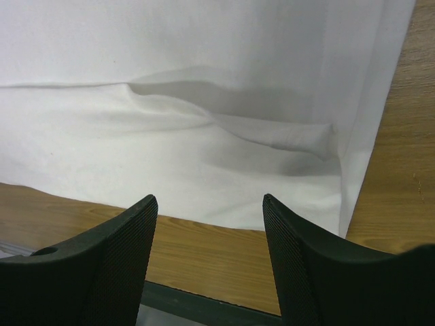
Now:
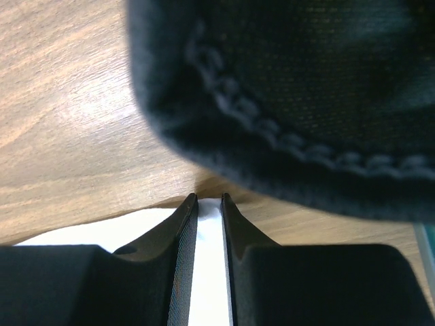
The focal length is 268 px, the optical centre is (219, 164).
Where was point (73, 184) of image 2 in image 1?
out of view
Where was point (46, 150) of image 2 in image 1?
out of view
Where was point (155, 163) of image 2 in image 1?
out of view
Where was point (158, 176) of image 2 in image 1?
out of view
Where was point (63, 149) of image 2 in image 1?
out of view
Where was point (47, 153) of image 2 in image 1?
out of view
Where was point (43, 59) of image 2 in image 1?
out of view
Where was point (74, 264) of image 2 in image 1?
on the gripper
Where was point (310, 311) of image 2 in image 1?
on the gripper
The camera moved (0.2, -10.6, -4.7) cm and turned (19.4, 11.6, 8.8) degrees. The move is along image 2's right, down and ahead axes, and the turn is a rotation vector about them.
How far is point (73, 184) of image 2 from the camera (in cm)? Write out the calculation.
In image 1: out of view, so can't triangulate
Depth by eye: about 15.8 cm
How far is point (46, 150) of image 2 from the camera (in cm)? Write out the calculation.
In image 1: out of view, so can't triangulate
Depth by eye: about 15.0 cm
